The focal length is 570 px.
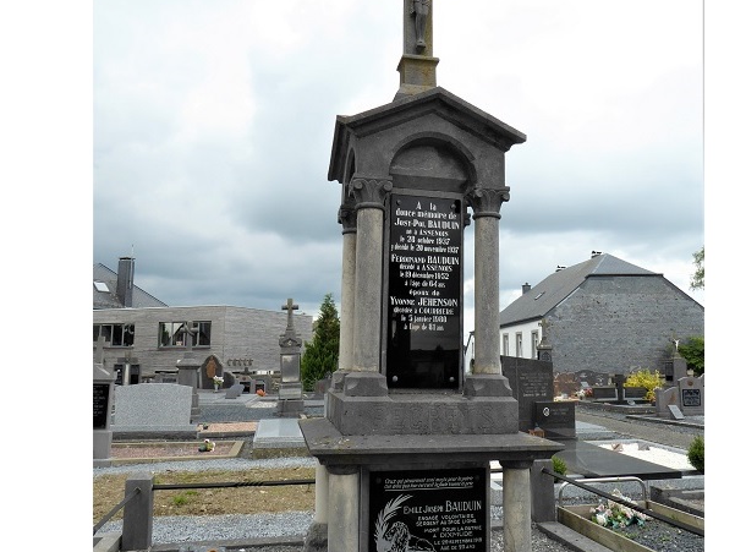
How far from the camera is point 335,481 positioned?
419cm

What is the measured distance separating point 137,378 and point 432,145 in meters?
27.4

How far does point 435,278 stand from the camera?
481cm

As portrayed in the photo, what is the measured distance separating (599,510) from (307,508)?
4.37 m

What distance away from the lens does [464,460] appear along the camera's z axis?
14.3 feet

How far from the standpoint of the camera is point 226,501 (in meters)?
9.41

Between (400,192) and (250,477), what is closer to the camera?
(400,192)

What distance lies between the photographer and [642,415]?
23.5 m

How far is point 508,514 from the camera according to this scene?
4359mm

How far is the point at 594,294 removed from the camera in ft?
126

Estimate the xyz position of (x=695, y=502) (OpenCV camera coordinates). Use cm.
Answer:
(496, 343, 845)

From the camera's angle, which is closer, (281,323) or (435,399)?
(435,399)

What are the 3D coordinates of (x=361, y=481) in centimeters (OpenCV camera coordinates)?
(-4, 154, 427)

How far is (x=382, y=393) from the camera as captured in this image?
446 cm

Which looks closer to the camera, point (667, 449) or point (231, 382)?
point (667, 449)

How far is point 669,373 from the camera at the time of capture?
34.9 m

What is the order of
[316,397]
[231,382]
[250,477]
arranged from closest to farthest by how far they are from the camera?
[250,477] < [316,397] < [231,382]

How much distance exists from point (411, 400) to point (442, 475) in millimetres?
619

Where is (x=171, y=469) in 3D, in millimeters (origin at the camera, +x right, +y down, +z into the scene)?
(-4159, 4112, 12282)

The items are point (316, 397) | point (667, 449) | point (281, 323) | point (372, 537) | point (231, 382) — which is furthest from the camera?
point (281, 323)

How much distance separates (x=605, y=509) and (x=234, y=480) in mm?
6720

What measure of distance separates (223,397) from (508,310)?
29271 millimetres

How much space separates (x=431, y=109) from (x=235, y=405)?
24.3 meters
